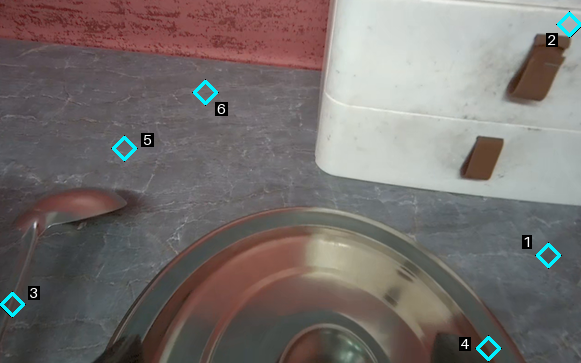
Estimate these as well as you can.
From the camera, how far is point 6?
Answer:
38.5 centimetres.
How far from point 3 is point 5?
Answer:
15.3 centimetres.
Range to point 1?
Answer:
25.8 centimetres.
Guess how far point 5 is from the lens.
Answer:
31.2 centimetres.
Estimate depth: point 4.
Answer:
20.5 centimetres.
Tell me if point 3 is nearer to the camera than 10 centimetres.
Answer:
No.
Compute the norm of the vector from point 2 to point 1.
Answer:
16.5 centimetres.
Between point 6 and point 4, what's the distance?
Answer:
36.1 centimetres.
